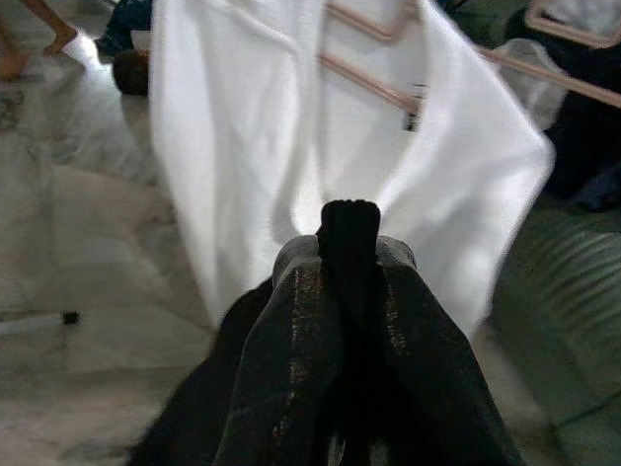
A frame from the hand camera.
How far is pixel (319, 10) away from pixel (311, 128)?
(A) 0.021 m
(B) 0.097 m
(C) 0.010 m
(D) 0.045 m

(B)

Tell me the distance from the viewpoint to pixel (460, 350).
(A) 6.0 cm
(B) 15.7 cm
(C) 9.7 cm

(A)

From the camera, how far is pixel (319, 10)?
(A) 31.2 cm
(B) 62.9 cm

(A)

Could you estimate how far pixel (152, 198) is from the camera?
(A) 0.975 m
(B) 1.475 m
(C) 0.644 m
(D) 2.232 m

(A)

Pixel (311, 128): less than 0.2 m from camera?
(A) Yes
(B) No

(B)

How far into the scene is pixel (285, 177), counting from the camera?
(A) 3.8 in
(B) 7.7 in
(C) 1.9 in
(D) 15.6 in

(D)

